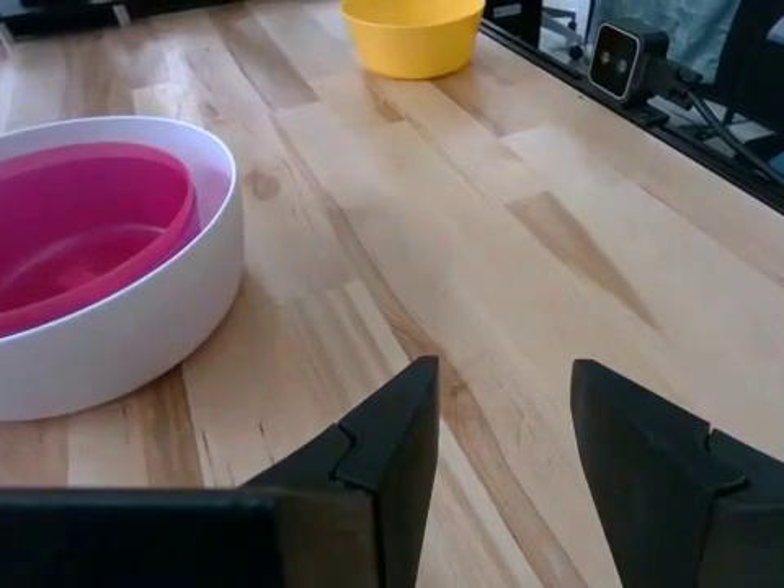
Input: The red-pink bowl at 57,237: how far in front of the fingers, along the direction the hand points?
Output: ~162 mm
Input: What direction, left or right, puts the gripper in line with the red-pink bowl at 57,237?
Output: left
